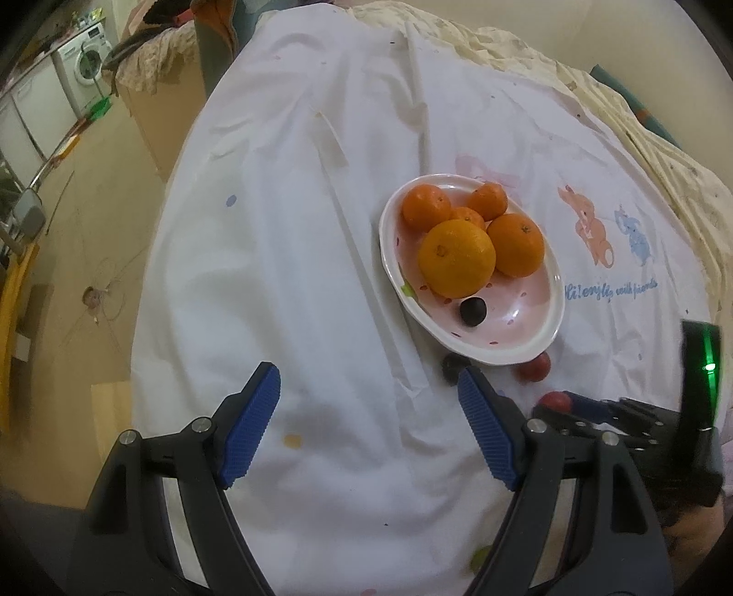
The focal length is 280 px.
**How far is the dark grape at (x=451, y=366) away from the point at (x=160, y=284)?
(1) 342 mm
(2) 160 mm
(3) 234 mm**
(3) 234 mm

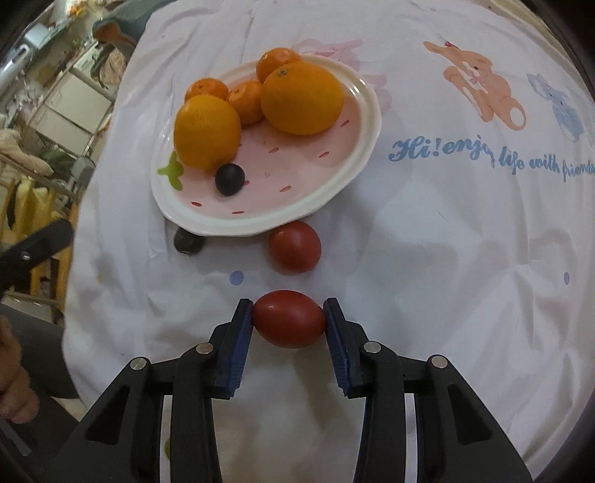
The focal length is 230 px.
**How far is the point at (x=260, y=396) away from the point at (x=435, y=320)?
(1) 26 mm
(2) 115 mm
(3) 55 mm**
(2) 115 mm

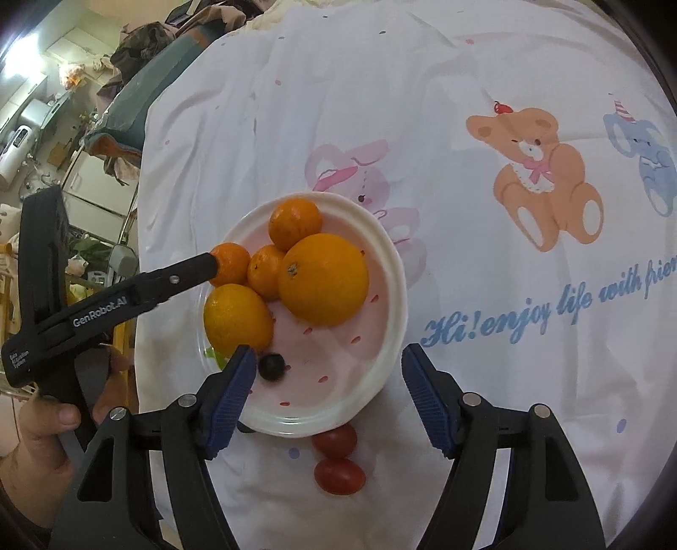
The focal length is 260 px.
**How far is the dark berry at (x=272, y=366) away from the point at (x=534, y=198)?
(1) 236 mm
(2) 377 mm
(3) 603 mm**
(1) 236 mm

